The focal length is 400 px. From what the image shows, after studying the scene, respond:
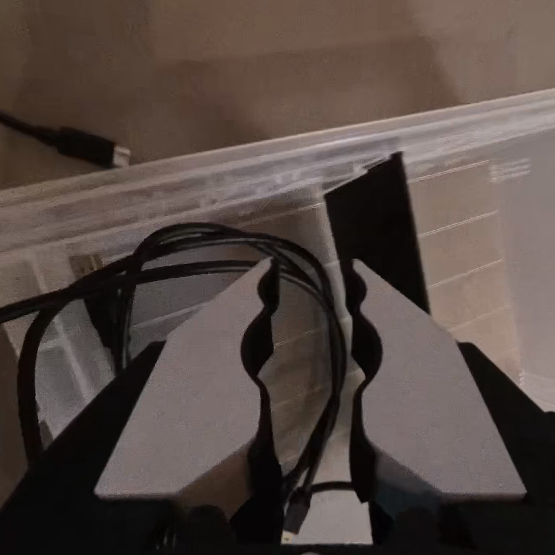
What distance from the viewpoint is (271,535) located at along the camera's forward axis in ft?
0.691

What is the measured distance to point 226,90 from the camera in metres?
0.213

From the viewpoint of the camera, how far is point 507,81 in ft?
0.873

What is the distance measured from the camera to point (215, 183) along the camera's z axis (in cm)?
13.2

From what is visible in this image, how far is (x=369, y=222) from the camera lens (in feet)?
0.616

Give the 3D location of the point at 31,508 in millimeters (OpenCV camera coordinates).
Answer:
(-37, 36, 64)

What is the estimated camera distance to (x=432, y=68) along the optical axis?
24.7 centimetres

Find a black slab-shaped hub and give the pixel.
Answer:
[377,229]

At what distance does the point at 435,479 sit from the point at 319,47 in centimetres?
22.8

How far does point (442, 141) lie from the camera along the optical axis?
0.168m

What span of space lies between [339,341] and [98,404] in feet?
0.529

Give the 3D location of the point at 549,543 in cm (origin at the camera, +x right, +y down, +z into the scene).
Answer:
(3.9, 3.8, 5.2)

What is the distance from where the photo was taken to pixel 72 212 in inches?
4.47
